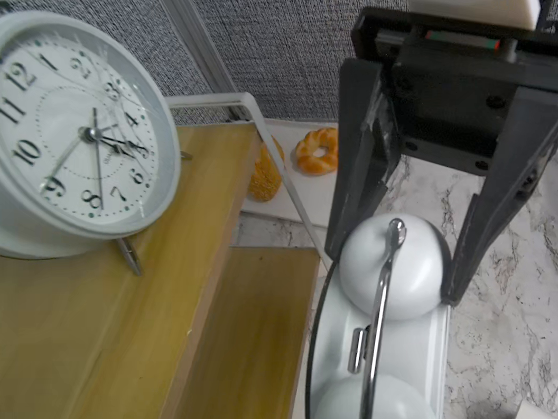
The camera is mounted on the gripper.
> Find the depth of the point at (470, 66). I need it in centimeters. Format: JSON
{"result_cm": 12.5}
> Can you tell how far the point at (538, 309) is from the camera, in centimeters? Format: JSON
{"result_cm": 41.7}
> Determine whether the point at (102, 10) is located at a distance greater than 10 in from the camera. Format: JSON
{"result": true}
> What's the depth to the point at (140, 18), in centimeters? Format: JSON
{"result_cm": 71.0}
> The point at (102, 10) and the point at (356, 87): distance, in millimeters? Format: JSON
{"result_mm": 623}
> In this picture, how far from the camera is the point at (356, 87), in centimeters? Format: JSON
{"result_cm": 14.9}
